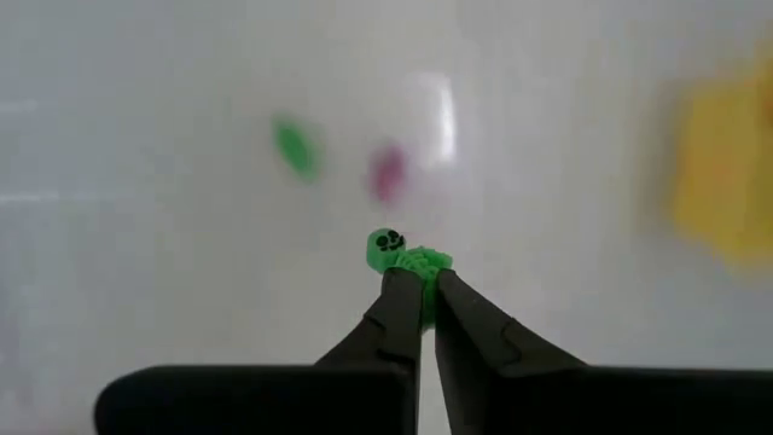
**Question:** dist the purple trinket located at (387, 172) to the loose green trinket located at (294, 146)? In centimeters, please.
**Answer:** They're about 5.8cm apart.

**Question:** What's the real length of the purple trinket located at (387, 172), longest dimension? In centimeters, please.
**Answer:** Somewhere around 3.6cm.

**Question:** Width across the purple trinket located at (387, 172), please. In centimeters, please.
**Answer:** My estimate is 2.1cm.

